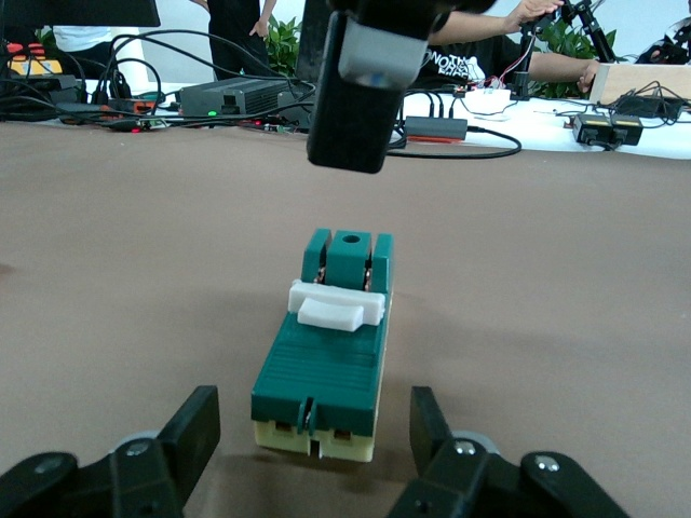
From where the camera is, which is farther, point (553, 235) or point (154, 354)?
point (553, 235)

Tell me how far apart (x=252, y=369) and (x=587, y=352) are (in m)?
0.165

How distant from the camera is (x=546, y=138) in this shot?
685 millimetres

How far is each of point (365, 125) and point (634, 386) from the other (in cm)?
16.6

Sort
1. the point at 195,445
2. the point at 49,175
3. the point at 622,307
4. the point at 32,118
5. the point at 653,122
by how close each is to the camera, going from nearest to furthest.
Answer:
the point at 195,445 → the point at 622,307 → the point at 49,175 → the point at 32,118 → the point at 653,122

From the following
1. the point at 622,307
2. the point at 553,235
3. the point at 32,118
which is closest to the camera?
the point at 622,307

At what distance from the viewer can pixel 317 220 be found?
13.76 inches

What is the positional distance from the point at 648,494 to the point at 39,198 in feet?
1.581

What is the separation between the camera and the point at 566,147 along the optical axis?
63.3 centimetres

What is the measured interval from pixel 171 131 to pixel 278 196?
1.150ft

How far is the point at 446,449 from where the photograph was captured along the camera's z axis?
112 mm

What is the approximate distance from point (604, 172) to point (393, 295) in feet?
1.250

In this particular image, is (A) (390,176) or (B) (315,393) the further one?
(A) (390,176)

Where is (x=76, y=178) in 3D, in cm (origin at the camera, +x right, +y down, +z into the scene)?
(-28.7, -9.0, 43.6)

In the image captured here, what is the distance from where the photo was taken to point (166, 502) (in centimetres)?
8.3

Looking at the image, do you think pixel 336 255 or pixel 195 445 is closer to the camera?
pixel 195 445

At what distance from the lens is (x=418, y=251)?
11.88 inches

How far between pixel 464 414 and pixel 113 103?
2.631 feet

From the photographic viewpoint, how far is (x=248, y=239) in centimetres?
31.6

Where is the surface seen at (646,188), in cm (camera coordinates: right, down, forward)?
(31.3, -8.0, 43.6)

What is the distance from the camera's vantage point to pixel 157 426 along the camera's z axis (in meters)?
0.165

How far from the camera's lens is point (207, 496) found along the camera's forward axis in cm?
14.0

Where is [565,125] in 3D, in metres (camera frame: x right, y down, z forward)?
(0.412, -0.264, 0.791)
